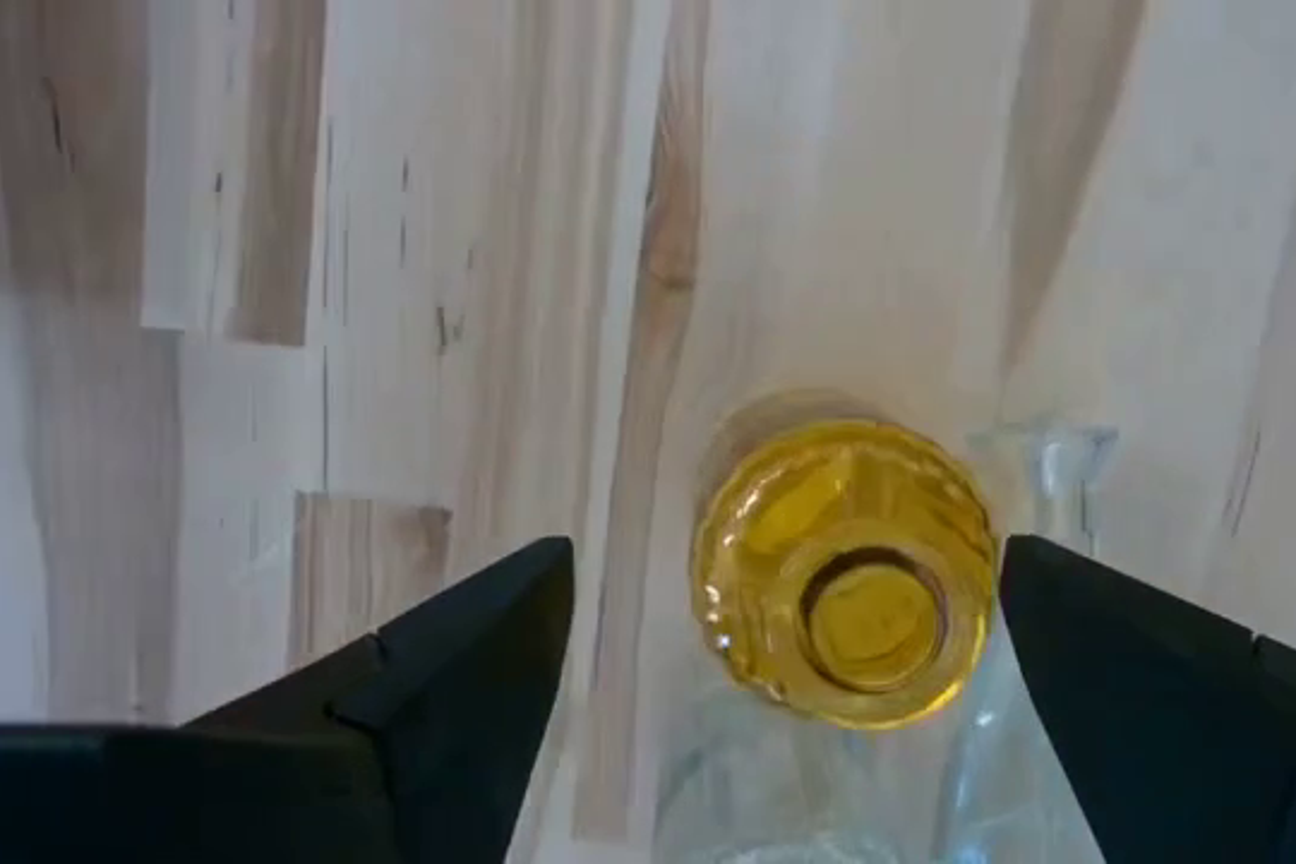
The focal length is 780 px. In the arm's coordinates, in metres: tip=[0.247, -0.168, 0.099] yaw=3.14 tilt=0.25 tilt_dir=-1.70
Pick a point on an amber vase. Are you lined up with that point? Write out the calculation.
Amber vase: at (848, 577)
Where the gripper would land: (779, 529)
Offset right in the image ≈ 0.011 m
Offset up in the image ≈ -0.008 m
Image right, in the arm's axes = (cos(yaw), sin(yaw)) = (cos(3.14), sin(3.14)) = (-1.000, 0.002)
Image up, in the arm's axes = (-sin(yaw), cos(yaw)) = (-0.002, -1.000)
Move = offset right * image right + offset up * image up = 0.011 * (-1.000, 0.002) + (-0.008) * (-0.002, -1.000) = (-0.011, 0.008) m
Target = tip + move = (0.247, -0.168) + (-0.011, 0.008) = (0.236, -0.160) m
Distance to move = sqrt((-0.011)^2 + 0.008^2) = 0.014 m
Lined up (within 0.02 m)? 0.014 < 0.02, so yes
